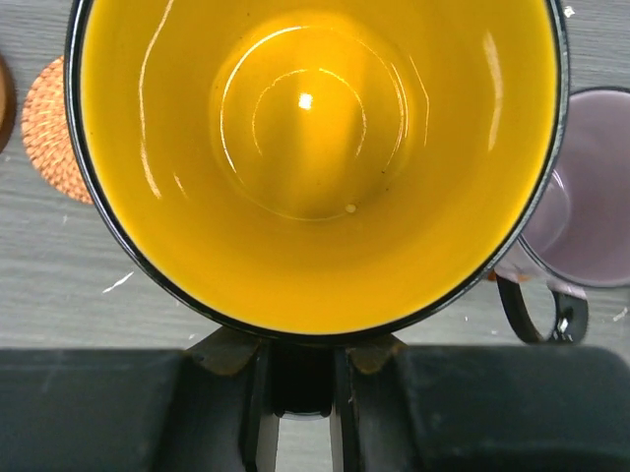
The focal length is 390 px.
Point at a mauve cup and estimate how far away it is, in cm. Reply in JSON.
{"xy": [574, 241], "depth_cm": 22.2}
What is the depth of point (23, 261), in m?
0.256
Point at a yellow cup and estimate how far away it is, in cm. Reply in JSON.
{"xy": [316, 167], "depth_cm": 14.3}
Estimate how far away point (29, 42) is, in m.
0.256
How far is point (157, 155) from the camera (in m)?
0.096
